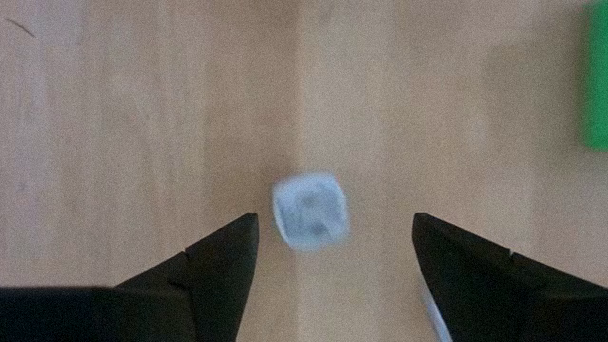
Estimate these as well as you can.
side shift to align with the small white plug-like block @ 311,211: Left by 0.8 cm.
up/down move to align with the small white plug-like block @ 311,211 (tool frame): Up by 0.2 cm.
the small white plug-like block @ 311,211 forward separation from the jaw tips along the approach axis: 0.7 cm.
